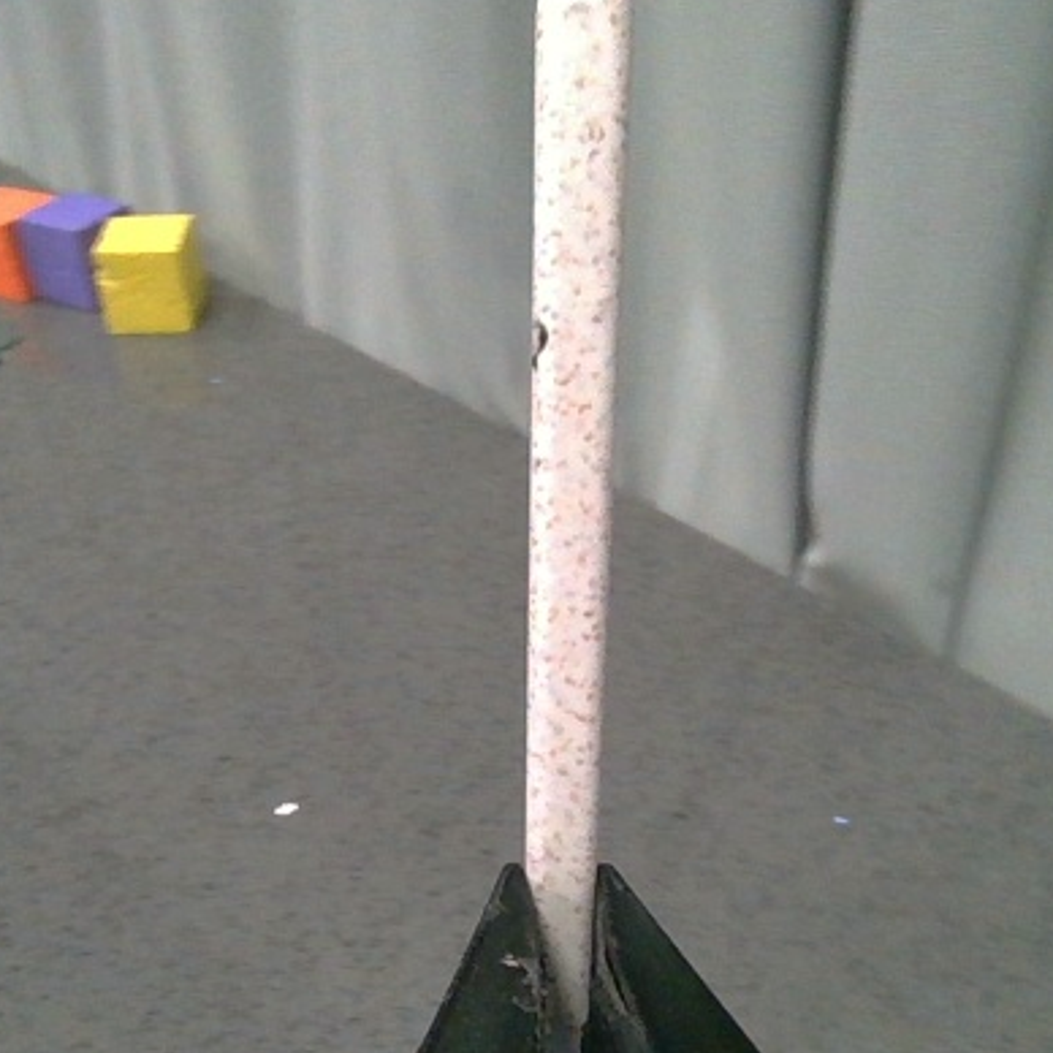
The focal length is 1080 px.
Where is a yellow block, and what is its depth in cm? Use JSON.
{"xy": [147, 264], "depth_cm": 73.2}
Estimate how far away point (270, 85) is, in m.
0.670
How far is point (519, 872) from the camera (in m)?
0.096
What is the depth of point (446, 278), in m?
0.642
